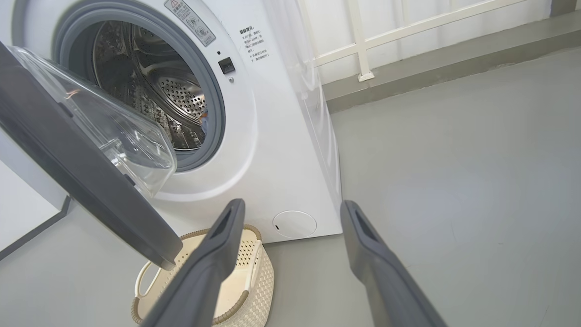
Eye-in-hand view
Input: What's the spatial distance between the steel drum at column 167, row 88 and the surface at column 113, row 63? Use cm.
Output: Around 14.9 cm, point to point.
Input: Next: the steel drum at column 167, row 88 or the surface at column 285, row 58, which is closer to the camera?
Output: The surface at column 285, row 58 is closer to the camera.
Input: How far do you reckon the surface at column 50, row 317 is from the surface at column 192, row 206? Use cm.
Output: Around 70.3 cm.
Input: Depth of the surface at column 192, row 206 from the viewer? Use cm.
Output: Estimated at 56.8 cm.
